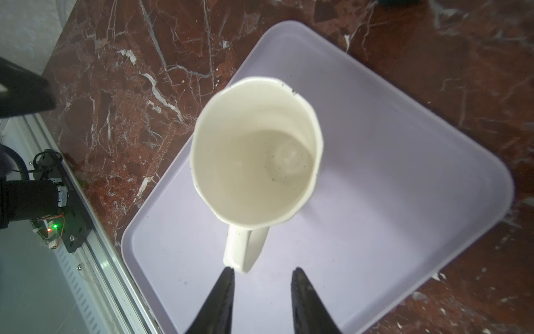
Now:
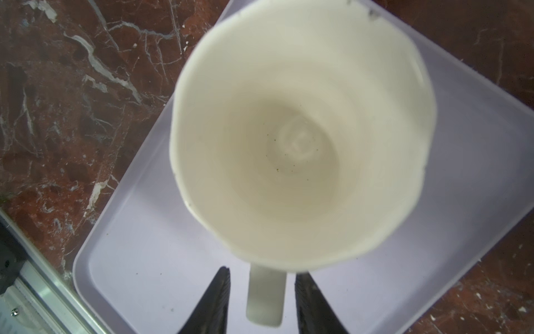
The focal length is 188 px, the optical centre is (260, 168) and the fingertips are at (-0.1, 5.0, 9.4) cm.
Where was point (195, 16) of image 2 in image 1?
[225, 62]
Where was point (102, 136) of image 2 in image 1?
[153, 144]
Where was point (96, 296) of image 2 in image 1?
[134, 264]
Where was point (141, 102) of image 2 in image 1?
[182, 121]
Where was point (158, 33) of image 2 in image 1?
[199, 74]
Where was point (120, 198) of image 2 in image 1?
[159, 190]
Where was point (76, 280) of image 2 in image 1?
[122, 249]
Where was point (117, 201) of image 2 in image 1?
[157, 192]
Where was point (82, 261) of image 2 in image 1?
[128, 235]
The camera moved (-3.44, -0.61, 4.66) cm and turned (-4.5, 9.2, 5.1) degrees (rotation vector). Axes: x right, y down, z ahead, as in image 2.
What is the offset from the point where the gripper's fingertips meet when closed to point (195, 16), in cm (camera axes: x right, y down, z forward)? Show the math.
Same point in image 1: (225, 62)
Lens distortion: small
Without the rotation = (225, 62) rotated by (4.5, -9.2, -5.1) degrees = (179, 41)
Shift in y = 41 − 16 = 25 px
Pixels from centre = 41 − 168 = -127 px
Depth = (focal length × move down − pixels from centre × move ahead) ÷ shift = (188 × (-0.61) − (-127) × 4.66) ÷ 25 = (-114.68 − (-591.82)) ÷ 25 = 477.14 ÷ 25 = 19.1 cm
Right of the camera ≈ -6.6 cm
Down from the camera ≈ -14.5 cm
From the fingertips = (right, down, depth) − fingertips = (-6.6, -14.5, 19.1) − (-0.1, 5.0, 9.4) = (-6.5, -19.5, 9.7) cm
Between the fingers? no
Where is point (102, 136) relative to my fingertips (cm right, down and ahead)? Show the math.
Same point in image 1: (153, 144)
Lens distortion: small
Without the rotation = (153, 144) rotated by (4.5, -9.2, -5.1) degrees = (104, 137)
Shift in x = 104 − 102 = 2 px, too small to triangulate
Depth by eye ≈ 21.3 cm
Right of the camera ≈ -17.9 cm
Down from the camera ≈ -3.3 cm
From the fingertips = (right, down, depth) − fingertips = (-17.9, -3.3, 21.3) − (-0.1, 5.0, 9.4) = (-17.8, -8.3, 11.9) cm
Between the fingers? no
